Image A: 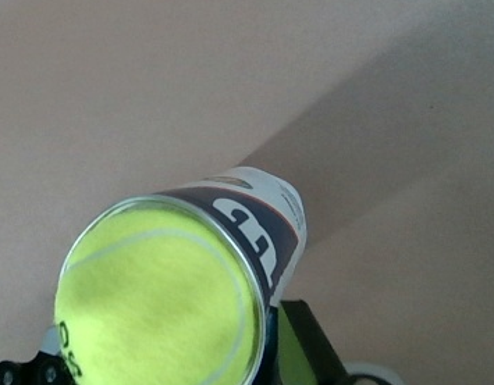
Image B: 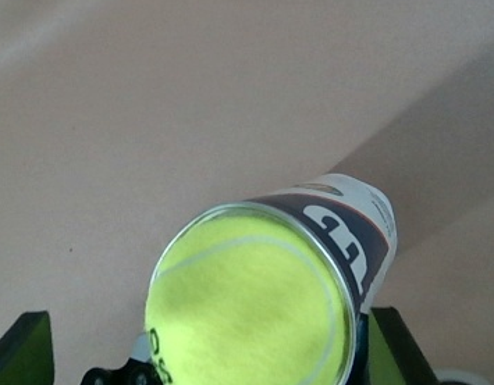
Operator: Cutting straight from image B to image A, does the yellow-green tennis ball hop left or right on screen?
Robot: left
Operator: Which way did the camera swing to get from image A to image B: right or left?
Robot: left
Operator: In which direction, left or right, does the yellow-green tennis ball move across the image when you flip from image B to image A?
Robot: left
